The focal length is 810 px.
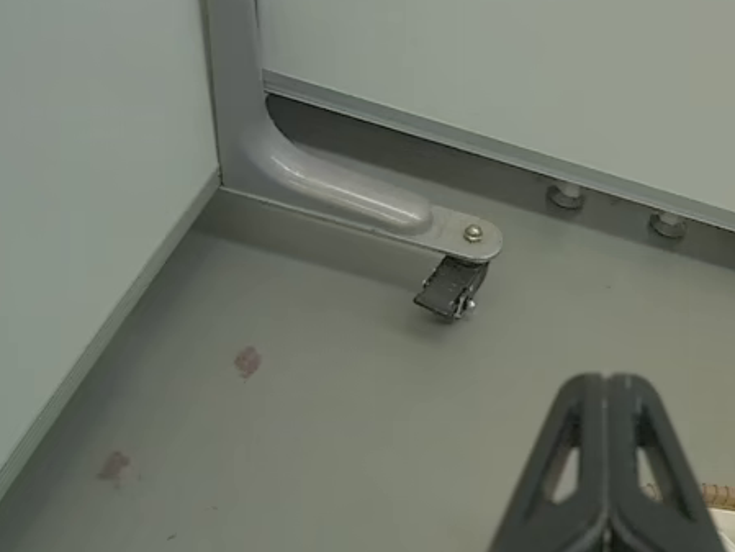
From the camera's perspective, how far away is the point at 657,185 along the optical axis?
0.664 metres

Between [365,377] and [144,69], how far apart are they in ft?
0.814

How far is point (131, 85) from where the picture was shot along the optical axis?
477 mm

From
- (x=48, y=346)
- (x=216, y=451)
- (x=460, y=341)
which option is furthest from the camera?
(x=460, y=341)

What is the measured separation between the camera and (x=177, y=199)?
567 millimetres

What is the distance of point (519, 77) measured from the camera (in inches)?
25.21

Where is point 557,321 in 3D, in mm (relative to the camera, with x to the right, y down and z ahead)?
(156, 37, 655)

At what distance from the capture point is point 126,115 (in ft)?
1.568

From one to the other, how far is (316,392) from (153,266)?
0.134 meters

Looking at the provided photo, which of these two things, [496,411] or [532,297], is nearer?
[496,411]

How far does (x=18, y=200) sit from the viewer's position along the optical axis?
16.01 inches

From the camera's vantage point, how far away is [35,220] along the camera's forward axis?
0.422 m

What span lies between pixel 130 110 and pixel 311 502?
25.4 cm

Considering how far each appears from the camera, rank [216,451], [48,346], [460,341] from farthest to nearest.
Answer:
[460,341]
[216,451]
[48,346]

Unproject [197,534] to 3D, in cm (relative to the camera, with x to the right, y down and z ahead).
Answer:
(-10.1, 15.9, 51.6)

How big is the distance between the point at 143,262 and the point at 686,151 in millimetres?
415

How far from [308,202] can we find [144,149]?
0.132 m

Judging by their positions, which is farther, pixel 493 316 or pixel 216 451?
pixel 493 316

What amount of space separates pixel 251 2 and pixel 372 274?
0.739 feet

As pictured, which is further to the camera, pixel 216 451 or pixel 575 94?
pixel 575 94

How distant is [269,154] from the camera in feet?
1.963

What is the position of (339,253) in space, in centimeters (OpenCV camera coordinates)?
(-1.9, -1.8, 68.4)

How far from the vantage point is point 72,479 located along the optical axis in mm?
540
